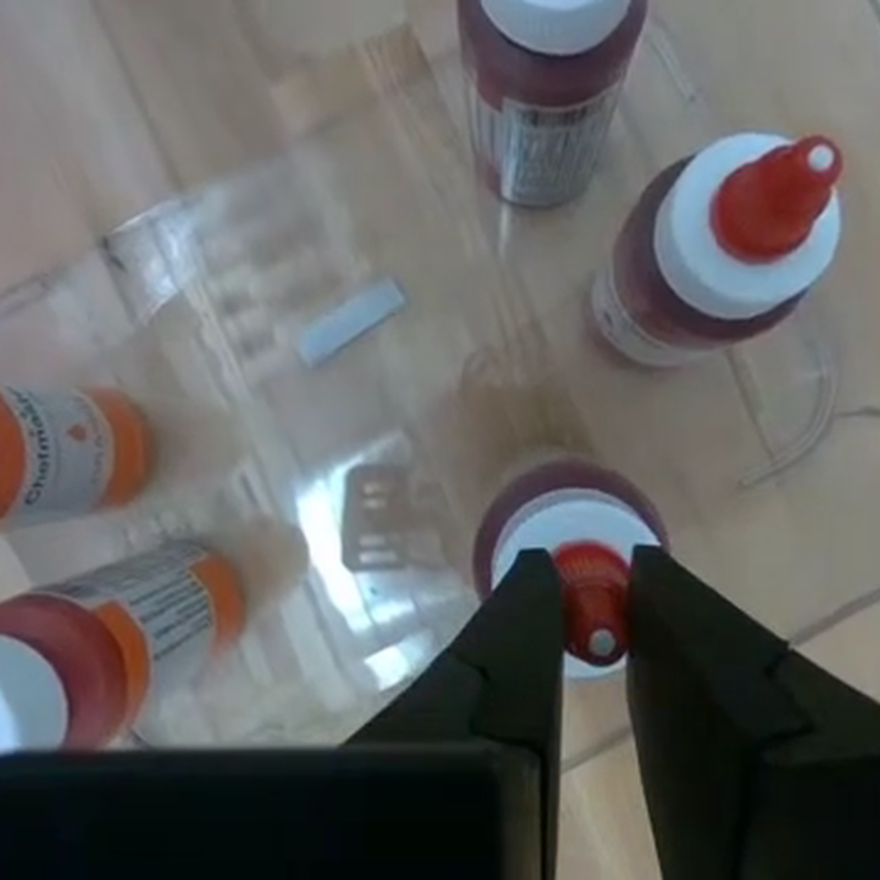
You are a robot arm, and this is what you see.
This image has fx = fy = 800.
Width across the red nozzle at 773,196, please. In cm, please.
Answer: 1.4 centimeters, roughly.
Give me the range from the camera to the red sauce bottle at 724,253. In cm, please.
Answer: The camera is 12.5 centimeters from the red sauce bottle at 724,253.
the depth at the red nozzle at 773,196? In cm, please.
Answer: It's 11.3 centimeters away.
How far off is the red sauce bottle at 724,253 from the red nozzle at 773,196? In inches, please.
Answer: Just about 0.5 inches.
